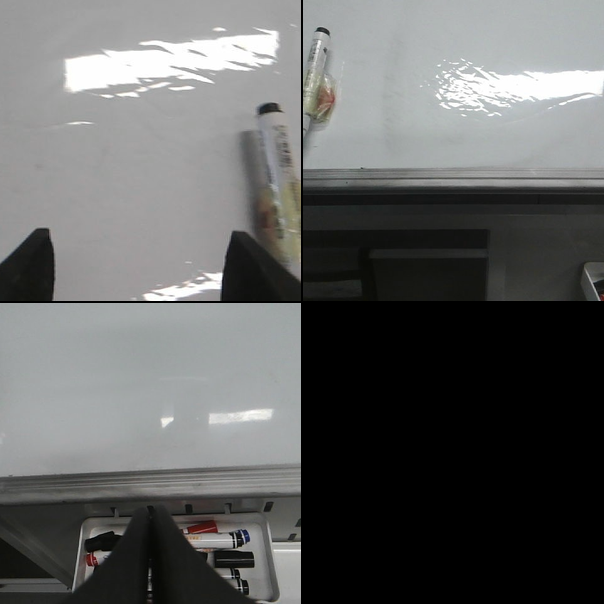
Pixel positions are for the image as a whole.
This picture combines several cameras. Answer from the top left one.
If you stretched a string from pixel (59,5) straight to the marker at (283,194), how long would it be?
Around 18.6 centimetres.
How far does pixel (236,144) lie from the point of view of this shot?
Around 29.0 centimetres.
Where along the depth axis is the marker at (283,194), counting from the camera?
Around 26.0 centimetres.
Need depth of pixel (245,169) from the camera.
Around 28.6 centimetres.
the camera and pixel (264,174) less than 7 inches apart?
No.
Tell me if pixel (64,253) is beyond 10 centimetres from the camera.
Yes.
